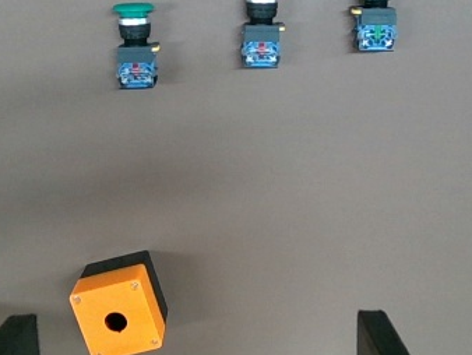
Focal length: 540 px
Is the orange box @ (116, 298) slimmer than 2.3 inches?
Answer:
no
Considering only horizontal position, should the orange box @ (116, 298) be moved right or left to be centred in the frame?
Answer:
right
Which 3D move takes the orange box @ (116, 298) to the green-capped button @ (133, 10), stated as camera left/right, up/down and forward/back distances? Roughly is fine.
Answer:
1 inch right, 11 inches up and 1 inch back
